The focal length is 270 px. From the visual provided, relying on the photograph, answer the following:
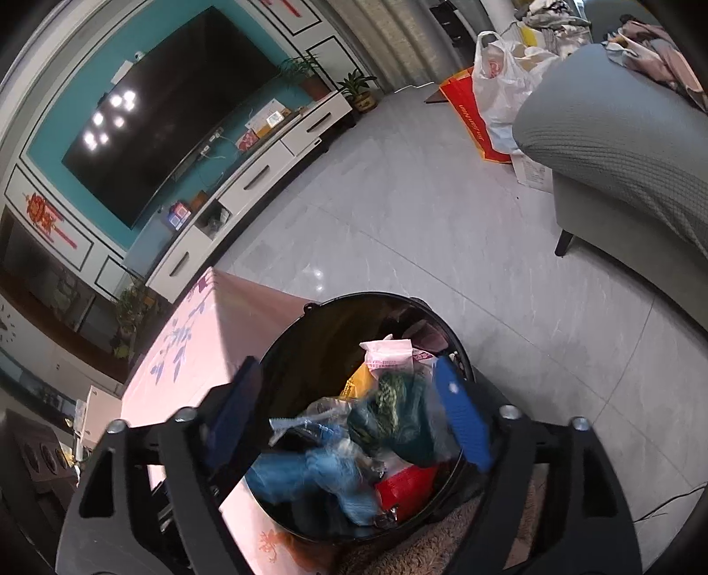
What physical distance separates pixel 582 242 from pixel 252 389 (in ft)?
2.541

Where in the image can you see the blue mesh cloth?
(319,478)

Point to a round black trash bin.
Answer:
[283, 354]

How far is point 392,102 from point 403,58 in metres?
0.435

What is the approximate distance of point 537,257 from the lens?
0.580 meters

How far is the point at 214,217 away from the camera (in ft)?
5.769

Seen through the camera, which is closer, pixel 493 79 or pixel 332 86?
pixel 493 79

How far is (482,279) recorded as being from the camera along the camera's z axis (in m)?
0.651

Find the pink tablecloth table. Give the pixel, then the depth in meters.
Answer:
(186, 354), 0.420 meters

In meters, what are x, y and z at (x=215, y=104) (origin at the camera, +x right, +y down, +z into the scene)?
(-1.027, -1.382, 1.519)

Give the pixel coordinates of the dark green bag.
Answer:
(398, 420)

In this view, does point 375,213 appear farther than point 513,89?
Yes

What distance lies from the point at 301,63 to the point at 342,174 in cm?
122.8

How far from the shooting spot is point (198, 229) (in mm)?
1686

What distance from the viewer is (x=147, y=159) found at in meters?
1.441

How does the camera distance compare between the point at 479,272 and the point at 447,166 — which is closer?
the point at 479,272

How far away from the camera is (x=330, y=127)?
1.883 metres

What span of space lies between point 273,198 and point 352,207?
93.4cm

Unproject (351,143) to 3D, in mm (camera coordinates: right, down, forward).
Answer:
(-2, -1002, 1708)

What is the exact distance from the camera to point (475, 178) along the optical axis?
33.82 inches

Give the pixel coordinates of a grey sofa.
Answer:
(620, 146)

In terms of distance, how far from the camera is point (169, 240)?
1.678 meters
